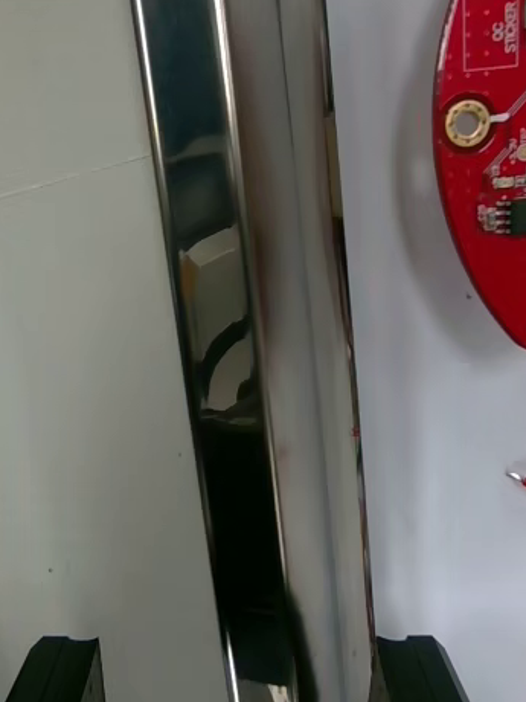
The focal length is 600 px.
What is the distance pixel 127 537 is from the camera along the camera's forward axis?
0.416 ft

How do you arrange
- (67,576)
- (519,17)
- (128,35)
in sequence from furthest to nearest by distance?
(67,576)
(128,35)
(519,17)

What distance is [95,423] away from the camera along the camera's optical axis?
121mm

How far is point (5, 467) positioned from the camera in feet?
0.419

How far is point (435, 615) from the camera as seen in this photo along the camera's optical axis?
11.5cm

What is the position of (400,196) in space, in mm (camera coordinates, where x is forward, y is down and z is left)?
(99, -25, -22)

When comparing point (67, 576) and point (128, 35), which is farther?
point (67, 576)

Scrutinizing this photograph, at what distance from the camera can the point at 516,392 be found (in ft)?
0.340

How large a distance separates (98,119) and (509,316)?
7.6 centimetres

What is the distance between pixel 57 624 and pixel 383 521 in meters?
0.081

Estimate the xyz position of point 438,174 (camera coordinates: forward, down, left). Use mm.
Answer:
(85, -24, -24)

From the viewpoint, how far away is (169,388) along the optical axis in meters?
0.116

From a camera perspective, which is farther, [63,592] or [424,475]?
[63,592]

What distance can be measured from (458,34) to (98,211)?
6.5 centimetres

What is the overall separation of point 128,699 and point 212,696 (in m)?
0.021

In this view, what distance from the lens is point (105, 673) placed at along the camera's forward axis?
0.137 metres

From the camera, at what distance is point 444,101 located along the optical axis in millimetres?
82
